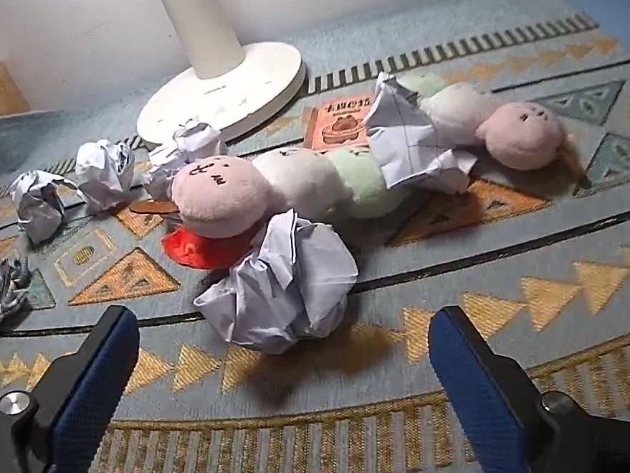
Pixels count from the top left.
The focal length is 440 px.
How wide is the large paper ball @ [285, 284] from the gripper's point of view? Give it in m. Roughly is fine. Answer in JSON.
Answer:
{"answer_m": 0.05}
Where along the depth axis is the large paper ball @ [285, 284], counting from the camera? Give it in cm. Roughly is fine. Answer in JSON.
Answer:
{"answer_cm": 16}
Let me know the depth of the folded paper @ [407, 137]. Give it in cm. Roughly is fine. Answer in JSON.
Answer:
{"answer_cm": 19}
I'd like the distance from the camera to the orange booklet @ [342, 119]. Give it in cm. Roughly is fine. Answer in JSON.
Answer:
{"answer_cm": 26}
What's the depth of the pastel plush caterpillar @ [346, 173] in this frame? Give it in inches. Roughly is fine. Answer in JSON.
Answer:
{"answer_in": 8}
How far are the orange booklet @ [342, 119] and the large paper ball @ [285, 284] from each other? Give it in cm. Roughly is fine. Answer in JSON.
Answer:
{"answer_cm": 13}
